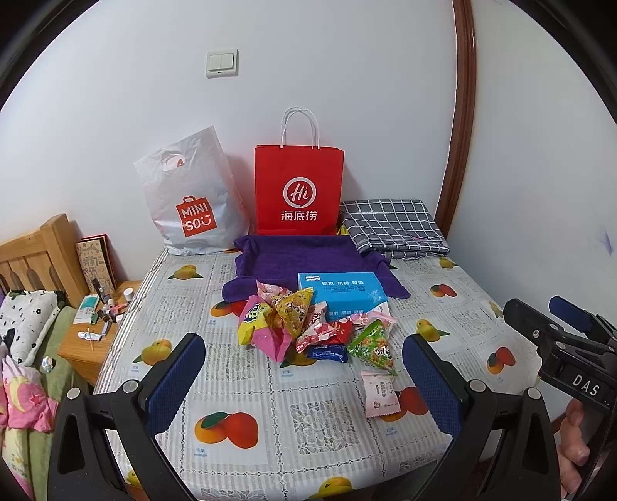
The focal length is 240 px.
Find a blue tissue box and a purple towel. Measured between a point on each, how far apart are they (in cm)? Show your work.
Blue tissue box: pixel (348, 293), depth ≈ 40.9 cm
Purple towel: pixel (270, 259), depth ≈ 59.3 cm
Difference across the image ≈ 17.2 cm
Depth difference = 59.3 − 40.9 = 18.4 cm
Straight-line distance = √(difference across the image² + depth difference²) = √(17.2² + 18.4²) = 25.2 cm
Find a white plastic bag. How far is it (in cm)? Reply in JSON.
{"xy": [198, 212], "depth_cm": 54.3}
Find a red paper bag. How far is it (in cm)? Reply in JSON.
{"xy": [296, 180], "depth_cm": 57.4}
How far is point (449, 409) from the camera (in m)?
0.060
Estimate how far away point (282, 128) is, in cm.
58.4
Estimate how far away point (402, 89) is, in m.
0.546
